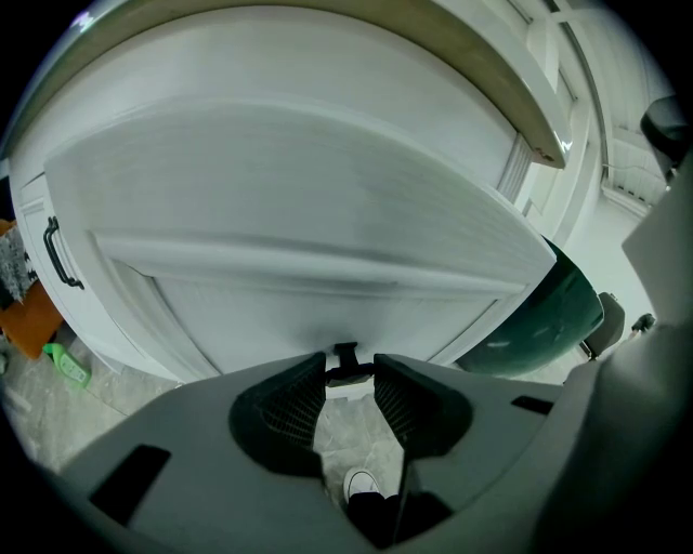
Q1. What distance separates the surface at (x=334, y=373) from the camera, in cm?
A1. Roughly 9.4 centimeters.

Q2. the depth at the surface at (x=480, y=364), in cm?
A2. 58.2 centimeters or so.

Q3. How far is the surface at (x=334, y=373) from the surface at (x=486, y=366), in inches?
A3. 34.5 inches or so.

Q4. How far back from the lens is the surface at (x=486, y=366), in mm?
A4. The depth is 556 millimeters.

